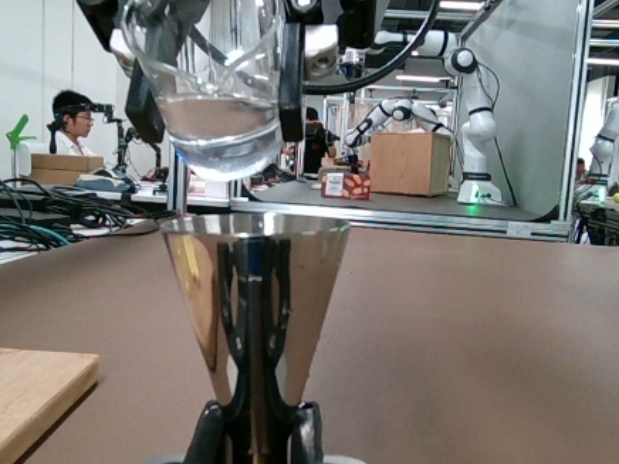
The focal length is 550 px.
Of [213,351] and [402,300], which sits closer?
[213,351]

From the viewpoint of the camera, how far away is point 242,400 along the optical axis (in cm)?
12.7

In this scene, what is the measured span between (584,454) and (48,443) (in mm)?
306

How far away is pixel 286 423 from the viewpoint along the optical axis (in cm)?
13.4

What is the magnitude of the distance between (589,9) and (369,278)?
161.7 centimetres

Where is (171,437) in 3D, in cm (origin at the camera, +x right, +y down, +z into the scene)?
(-7.9, 11.7, 31.2)

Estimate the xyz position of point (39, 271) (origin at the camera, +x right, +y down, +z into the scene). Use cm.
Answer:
(-35.1, 5.1, 70.2)

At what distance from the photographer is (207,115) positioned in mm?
217

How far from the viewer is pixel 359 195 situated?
8.424 feet

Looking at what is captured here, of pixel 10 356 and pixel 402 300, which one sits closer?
pixel 10 356

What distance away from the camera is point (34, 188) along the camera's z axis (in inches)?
46.18

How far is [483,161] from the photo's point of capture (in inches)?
101.29

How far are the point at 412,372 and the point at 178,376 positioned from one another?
18.1 centimetres

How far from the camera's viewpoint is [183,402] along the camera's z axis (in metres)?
0.358

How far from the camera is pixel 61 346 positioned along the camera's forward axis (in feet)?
1.447

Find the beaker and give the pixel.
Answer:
(209, 65)

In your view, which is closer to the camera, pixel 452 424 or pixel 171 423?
pixel 171 423

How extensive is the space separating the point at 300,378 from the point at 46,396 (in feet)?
0.801
